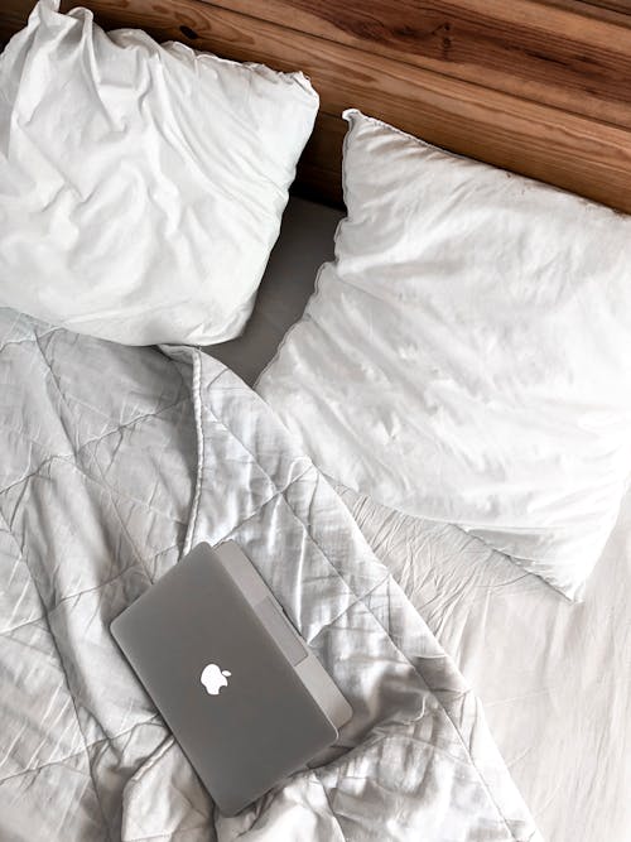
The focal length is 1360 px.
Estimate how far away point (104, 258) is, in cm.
195.2
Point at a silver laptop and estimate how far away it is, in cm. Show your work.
Location: (230, 675)
Endpoints: (172, 569), (285, 774)
Apparent size = √((285 - 172)² + (774 - 569)²) = 234 px
True size ≈ 31.2 cm
Distance = focal length × true size / apparent size = 1360 × 31.2 / 234 = 181.3 cm
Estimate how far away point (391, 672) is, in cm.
183.9
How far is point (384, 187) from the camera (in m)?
1.903
